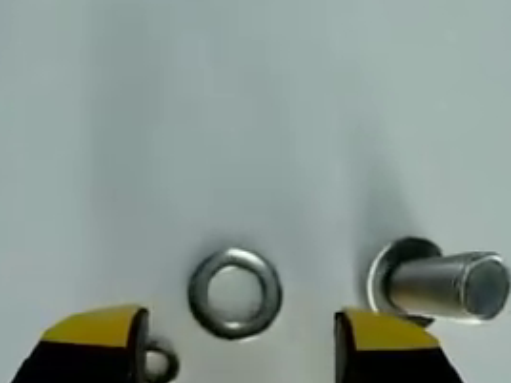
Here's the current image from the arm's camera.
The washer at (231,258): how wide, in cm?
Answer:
About 3.5 cm, judging by the image.
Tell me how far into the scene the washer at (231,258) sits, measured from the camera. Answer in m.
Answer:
The depth is 0.150 m.
